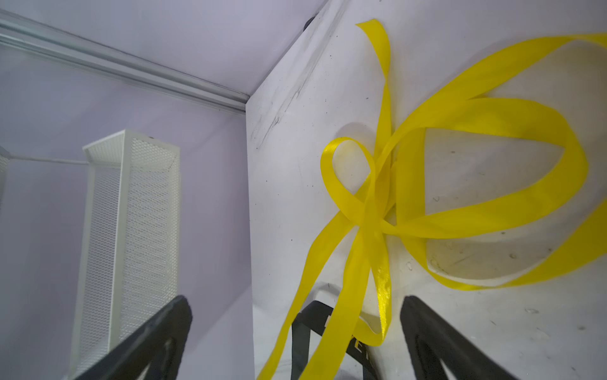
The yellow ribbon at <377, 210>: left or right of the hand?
Right.

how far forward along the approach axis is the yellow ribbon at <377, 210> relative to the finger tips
8.9 centimeters.

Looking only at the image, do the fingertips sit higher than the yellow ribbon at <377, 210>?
No.

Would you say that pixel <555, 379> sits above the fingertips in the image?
No.

